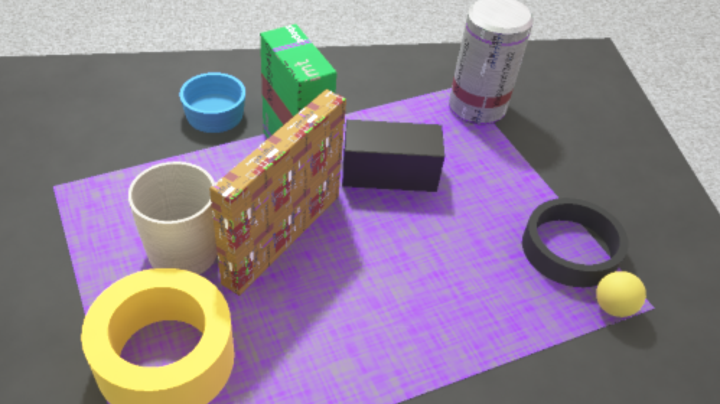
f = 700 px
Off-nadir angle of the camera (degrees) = 44 degrees
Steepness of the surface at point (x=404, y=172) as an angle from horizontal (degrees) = 90 degrees
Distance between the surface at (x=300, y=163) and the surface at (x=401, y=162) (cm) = 13.1 cm
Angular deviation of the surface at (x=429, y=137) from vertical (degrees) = 90 degrees
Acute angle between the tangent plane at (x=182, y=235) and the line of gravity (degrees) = 2 degrees
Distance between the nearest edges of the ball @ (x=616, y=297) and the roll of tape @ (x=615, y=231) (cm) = 0.6 cm
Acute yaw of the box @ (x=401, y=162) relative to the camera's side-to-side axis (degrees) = 1 degree
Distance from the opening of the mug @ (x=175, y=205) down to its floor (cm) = 7.2 cm
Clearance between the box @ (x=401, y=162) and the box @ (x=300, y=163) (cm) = 1.4 cm
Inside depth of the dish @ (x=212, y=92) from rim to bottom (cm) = 2.4 cm
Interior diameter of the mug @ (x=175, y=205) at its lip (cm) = 6.9 cm
